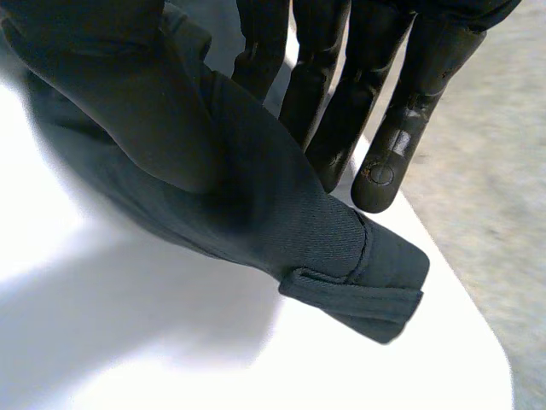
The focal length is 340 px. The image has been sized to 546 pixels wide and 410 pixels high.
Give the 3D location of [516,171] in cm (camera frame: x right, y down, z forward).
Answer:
(45.5, -5.7, 61.5)

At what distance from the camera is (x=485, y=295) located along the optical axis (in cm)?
68.2

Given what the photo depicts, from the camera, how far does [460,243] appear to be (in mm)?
690

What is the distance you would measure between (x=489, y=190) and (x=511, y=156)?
72mm

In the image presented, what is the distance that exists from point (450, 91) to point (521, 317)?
1.518ft

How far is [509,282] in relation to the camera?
65.3cm

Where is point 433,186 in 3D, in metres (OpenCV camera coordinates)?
(0.342, -0.032, 0.699)

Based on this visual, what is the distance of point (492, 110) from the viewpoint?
24.35 inches

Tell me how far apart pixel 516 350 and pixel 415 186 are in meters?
0.38

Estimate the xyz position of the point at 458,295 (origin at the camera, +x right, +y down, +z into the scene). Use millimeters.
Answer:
(386, 192, 684)

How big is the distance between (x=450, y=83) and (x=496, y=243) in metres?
0.33

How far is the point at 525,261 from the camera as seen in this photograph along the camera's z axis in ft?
2.08

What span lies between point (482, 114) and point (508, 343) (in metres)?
0.46

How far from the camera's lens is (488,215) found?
0.65 meters

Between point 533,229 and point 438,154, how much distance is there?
0.22 m

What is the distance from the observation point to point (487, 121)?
2.055 feet

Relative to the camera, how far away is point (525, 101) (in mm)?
590

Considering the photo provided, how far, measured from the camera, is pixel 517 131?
604 millimetres
